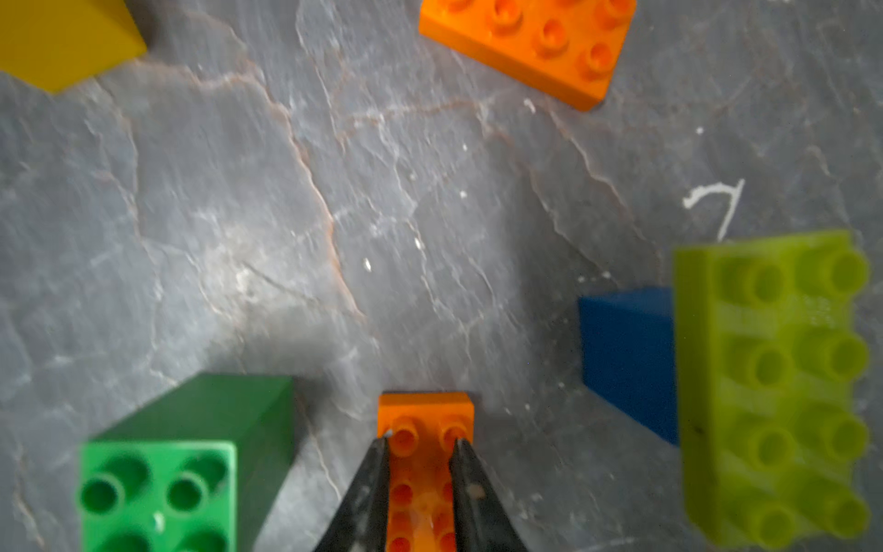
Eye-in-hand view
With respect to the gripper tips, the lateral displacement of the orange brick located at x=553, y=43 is 0.039 m to the right.
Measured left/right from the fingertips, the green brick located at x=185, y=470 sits 0.051 m to the left.
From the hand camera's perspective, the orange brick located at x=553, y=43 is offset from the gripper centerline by 0.105 m up.
